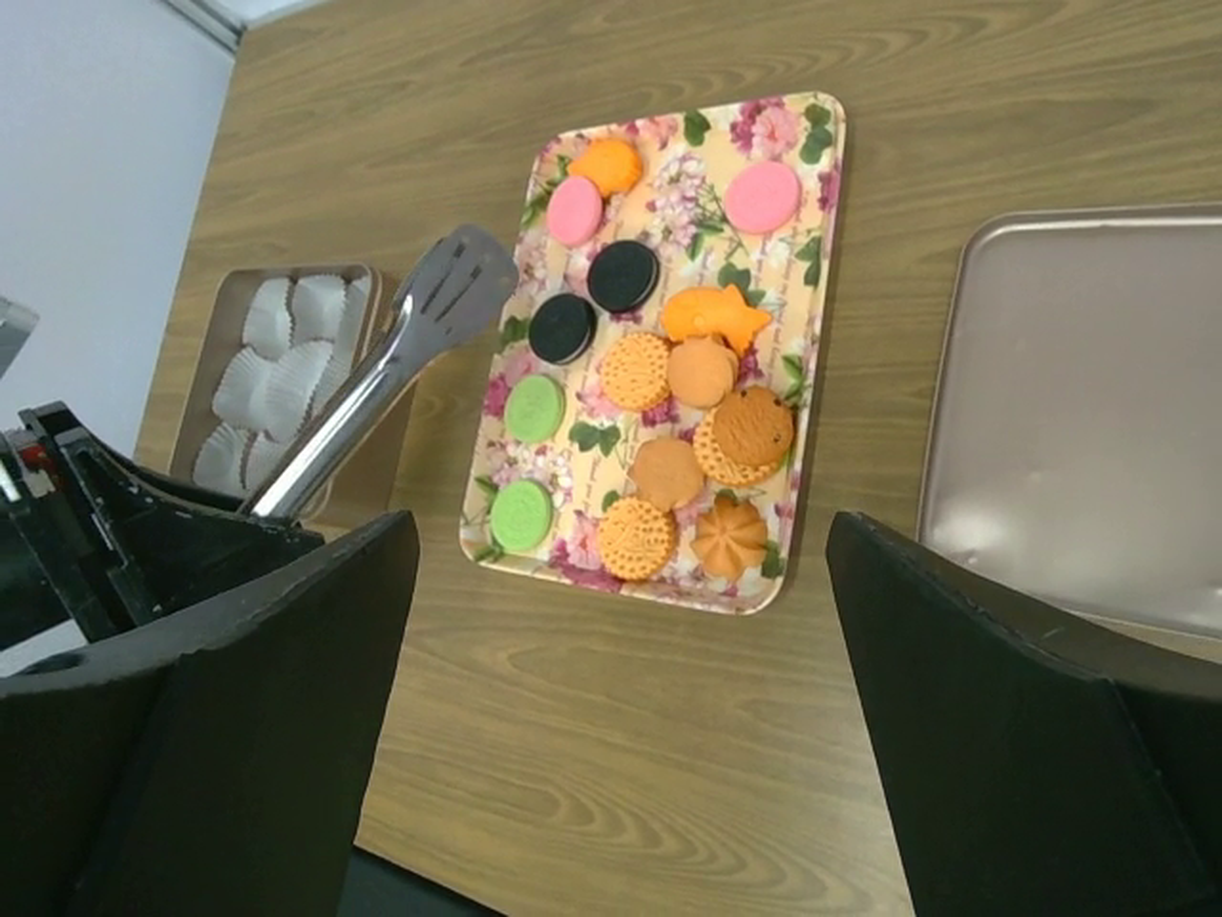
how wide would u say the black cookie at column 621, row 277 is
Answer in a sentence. I'd put it at 0.046 m.
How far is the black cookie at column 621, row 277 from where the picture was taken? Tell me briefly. Close to 0.458 m.
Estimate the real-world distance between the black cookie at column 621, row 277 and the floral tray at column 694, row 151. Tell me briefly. About 0.093 m, straight-line.
